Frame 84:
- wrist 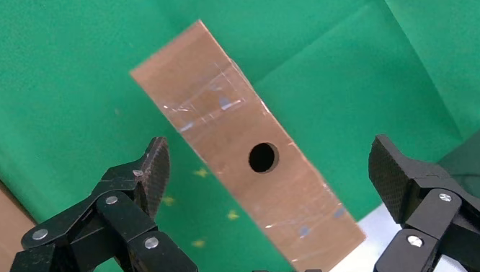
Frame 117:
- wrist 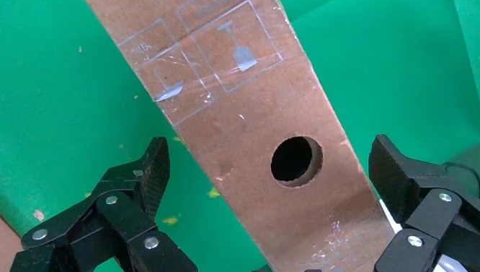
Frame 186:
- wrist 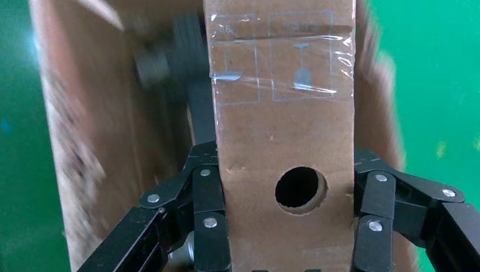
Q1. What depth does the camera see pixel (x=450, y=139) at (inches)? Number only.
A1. 17.3

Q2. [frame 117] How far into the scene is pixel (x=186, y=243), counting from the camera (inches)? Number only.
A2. 15.6

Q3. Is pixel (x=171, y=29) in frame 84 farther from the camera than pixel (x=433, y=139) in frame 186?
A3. Nope

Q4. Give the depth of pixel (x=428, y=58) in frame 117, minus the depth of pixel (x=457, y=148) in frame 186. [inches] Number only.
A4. -2.5

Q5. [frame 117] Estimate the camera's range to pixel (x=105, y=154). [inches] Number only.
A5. 13.1

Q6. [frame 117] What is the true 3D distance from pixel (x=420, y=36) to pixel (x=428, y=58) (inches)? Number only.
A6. 1.2

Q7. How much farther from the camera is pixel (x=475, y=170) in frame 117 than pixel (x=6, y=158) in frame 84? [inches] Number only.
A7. 3.3

